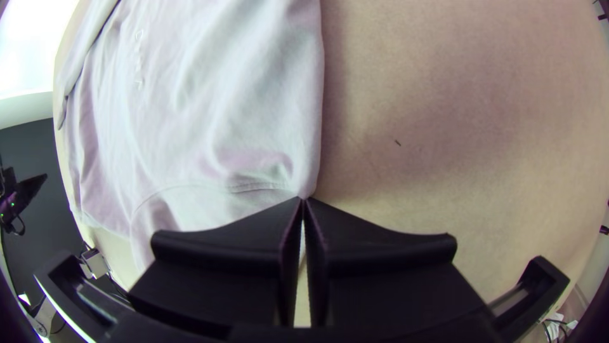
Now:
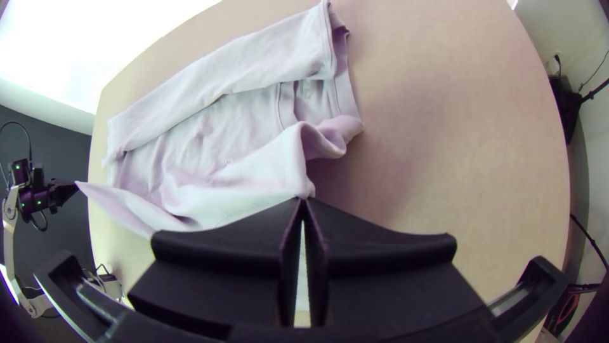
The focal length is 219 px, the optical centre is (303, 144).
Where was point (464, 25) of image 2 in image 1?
out of view
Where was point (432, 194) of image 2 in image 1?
[469, 0]
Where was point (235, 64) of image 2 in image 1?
out of view
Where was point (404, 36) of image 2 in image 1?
out of view
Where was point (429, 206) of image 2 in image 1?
[471, 19]
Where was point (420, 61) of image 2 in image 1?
out of view
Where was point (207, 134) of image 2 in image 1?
[124, 19]
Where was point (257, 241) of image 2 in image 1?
on the gripper
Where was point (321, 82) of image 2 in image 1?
out of view
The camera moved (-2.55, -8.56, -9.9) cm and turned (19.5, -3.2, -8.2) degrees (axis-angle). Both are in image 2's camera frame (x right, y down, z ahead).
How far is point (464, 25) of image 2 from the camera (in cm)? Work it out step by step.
In image 1: out of view, so can't triangulate
Depth ≈ 19.4 cm
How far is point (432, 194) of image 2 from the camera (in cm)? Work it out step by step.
In image 1: (469, 0)
Lens distortion: too large to triangulate
Depth ≈ 18.3 cm
